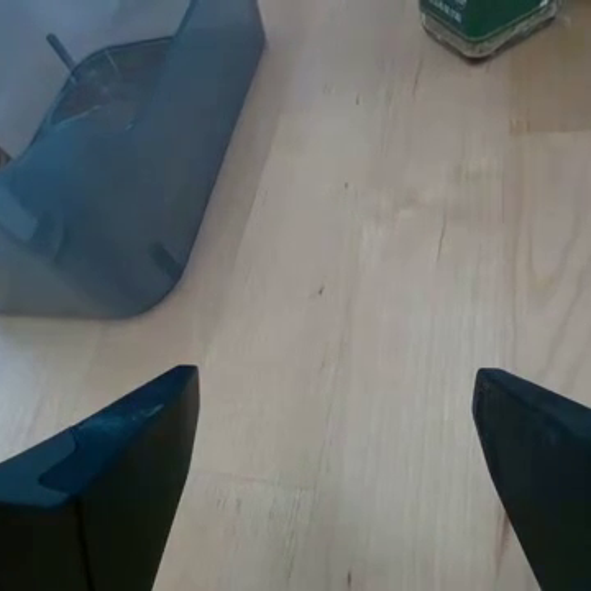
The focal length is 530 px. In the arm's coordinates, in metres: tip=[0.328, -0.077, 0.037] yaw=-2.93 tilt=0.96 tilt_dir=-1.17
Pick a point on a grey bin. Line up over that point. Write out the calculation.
Grey bin: at (81, 219)
Spot straight below the gripper: (358, 464)
Error right in the image ≈ -0.070 m
Error up in the image ≈ 0.064 m
Image right, in the arm's axes = (cos(yaw), sin(yaw)) = (cos(-2.93), sin(-2.93)) = (-0.978, -0.210)
Image up, in the arm's axes = (-sin(yaw), cos(yaw)) = (0.210, -0.978)
Move = error right × image right + error up × image up = -0.070 × (-0.978, -0.210) + 0.064 × (0.210, -0.978) = (0.082, -0.048) m
Target = tip + move = (0.328, -0.077) + (0.082, -0.048) = (0.410, -0.125) m
Distance to move = √(0.082² + (-0.048)²) = 0.095 m
Lined up already (within 0.02 m)? 0.095 ≥ 0.02, so no
